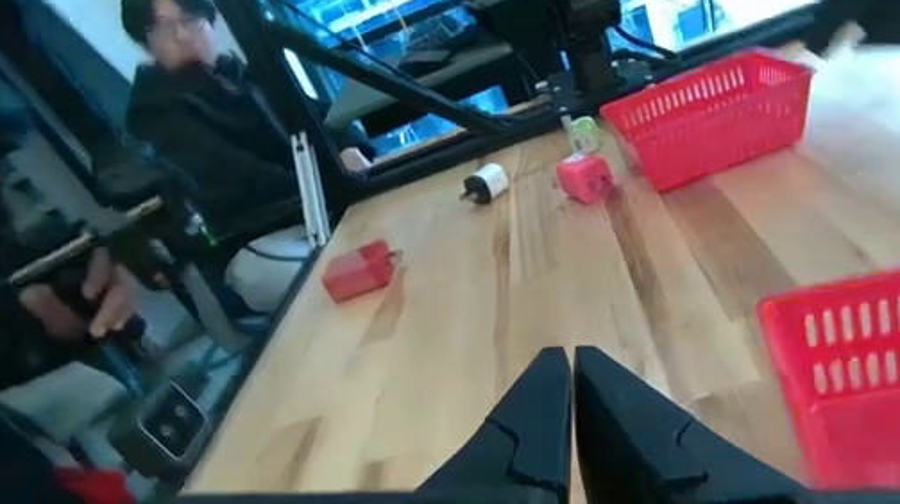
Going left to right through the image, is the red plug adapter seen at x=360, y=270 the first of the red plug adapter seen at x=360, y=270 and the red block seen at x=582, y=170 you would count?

Yes

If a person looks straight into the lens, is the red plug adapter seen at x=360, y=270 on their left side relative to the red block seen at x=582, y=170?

No

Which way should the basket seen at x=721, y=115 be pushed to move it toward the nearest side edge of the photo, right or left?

Right

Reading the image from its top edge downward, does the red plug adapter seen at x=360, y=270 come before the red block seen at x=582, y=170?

No

